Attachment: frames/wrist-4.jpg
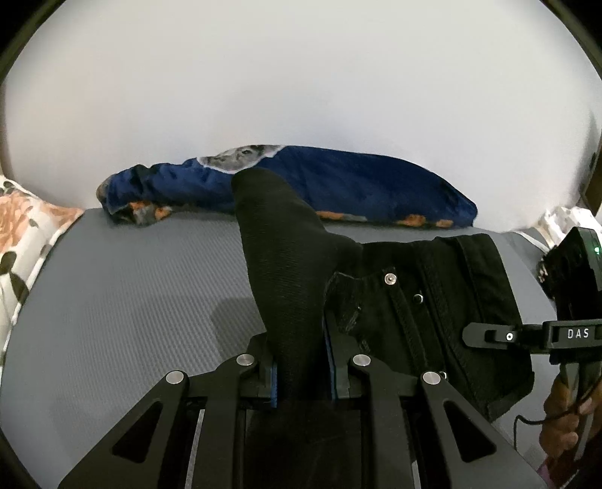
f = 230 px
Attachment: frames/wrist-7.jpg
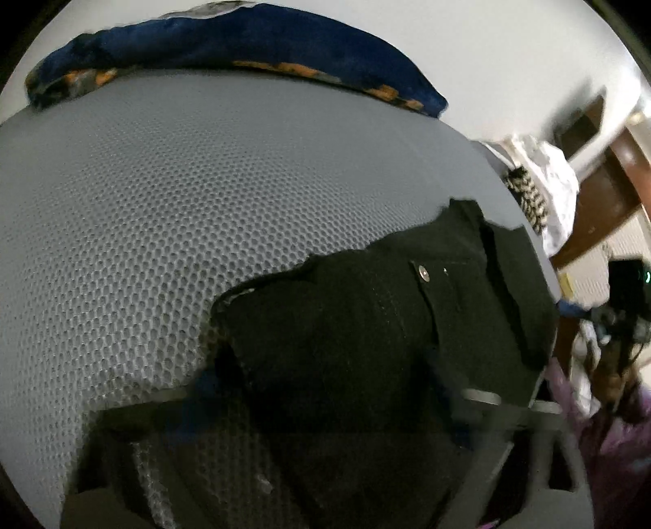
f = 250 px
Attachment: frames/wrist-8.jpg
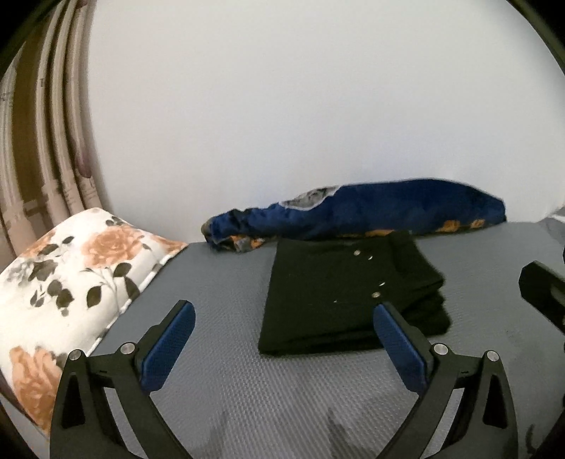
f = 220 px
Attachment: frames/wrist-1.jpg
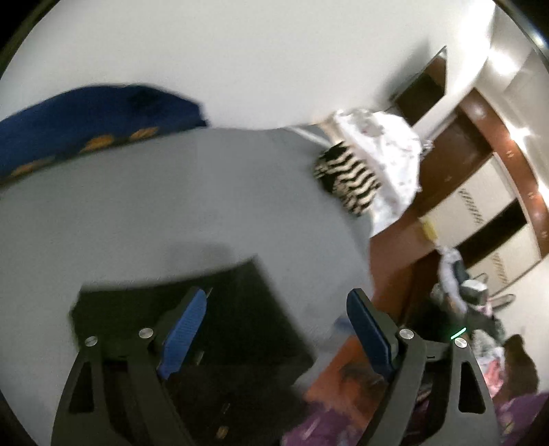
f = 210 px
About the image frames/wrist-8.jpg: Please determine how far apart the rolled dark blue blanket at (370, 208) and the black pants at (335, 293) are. Around 22.5 centimeters, point to point.
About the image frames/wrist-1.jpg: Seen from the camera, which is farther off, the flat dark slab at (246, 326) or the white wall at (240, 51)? My answer is the white wall.
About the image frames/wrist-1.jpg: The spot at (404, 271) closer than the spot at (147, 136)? No.
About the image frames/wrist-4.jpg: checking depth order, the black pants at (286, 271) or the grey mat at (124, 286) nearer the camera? The black pants sits closer.
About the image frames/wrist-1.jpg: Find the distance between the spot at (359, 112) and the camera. It's about 91.0 centimeters away.
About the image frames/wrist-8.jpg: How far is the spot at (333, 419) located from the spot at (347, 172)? Around 51.2 centimeters.
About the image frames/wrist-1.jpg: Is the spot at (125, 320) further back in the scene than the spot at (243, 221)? No.
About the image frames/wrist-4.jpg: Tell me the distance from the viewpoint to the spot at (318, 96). Depth: 35.0 centimeters.
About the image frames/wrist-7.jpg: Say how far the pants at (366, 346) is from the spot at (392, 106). ~48.9 centimeters
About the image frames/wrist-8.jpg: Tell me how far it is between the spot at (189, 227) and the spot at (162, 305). 35.1 centimeters or so.
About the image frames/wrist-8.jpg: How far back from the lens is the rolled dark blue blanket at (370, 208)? Around 43.3 centimeters.
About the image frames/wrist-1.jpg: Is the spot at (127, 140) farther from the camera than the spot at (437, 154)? No.
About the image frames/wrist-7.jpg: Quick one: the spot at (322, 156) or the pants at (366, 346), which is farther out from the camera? The spot at (322, 156) is further away.
